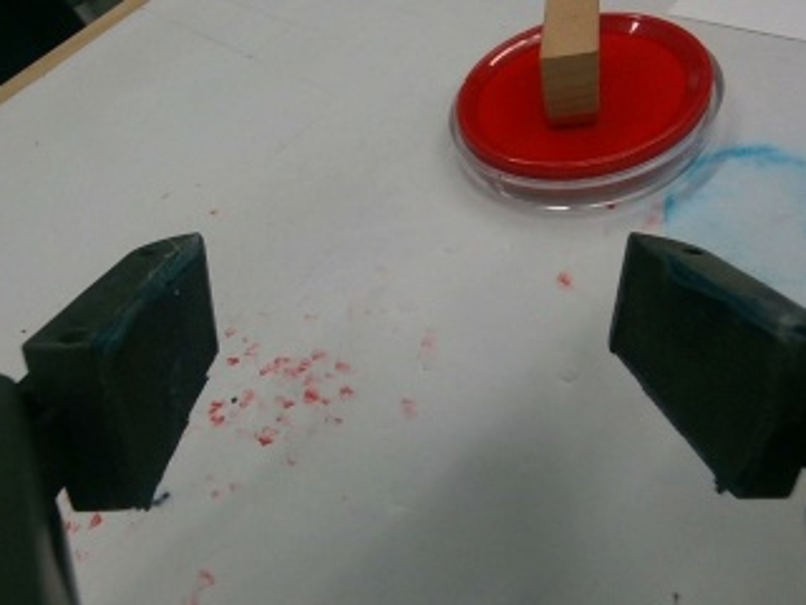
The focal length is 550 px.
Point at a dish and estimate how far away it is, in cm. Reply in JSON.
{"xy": [630, 119], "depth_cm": 15.9}
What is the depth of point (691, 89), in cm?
15.8
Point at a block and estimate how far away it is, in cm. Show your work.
Location: (570, 64)
Edge pixels: (540, 61), (598, 61)
Size in the image = 598 - 540 = 58 px
Real size ≈ 1.5 cm
Distance = focal length · real size / size in the image = 550 · 1.5 / 58 = 14.2 cm
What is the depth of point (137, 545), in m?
0.143
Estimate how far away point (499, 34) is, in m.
0.227
